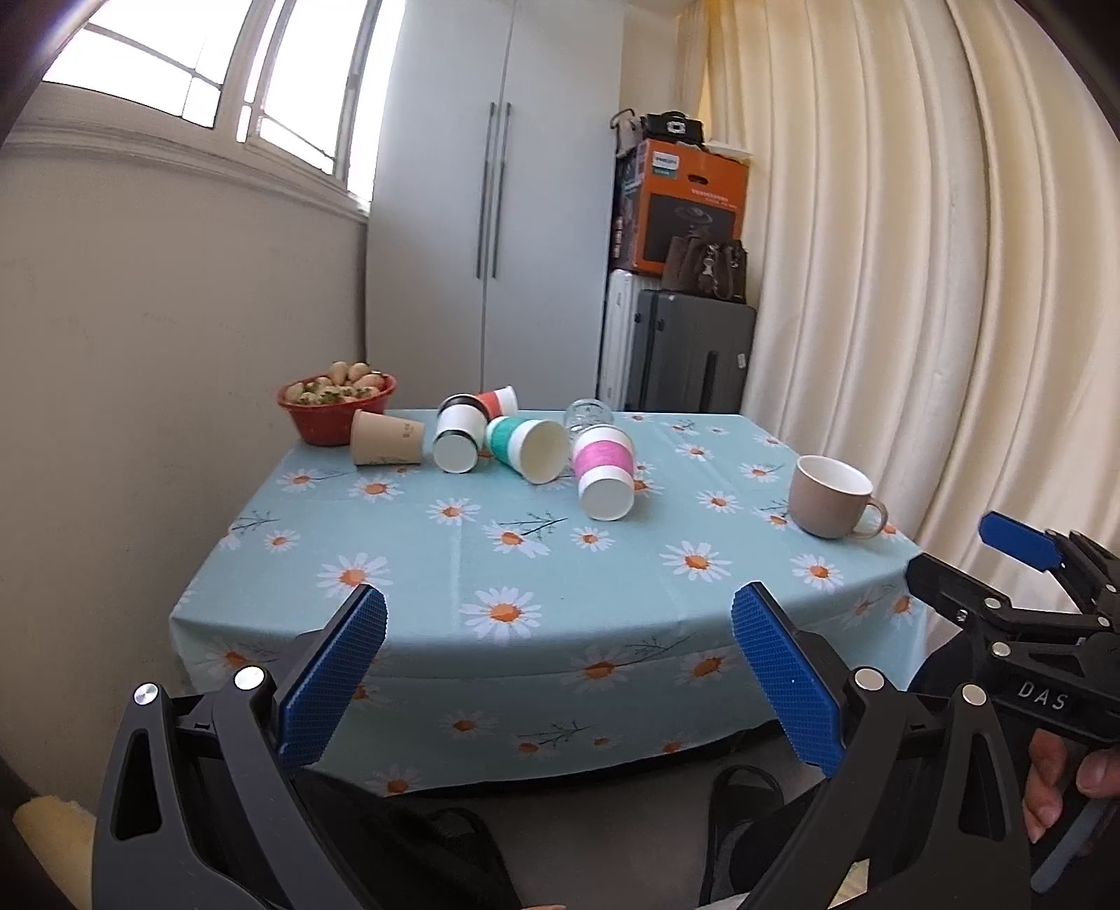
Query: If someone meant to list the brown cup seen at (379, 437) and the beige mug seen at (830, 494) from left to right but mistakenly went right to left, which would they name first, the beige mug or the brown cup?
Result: the beige mug
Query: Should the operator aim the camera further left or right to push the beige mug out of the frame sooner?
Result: left
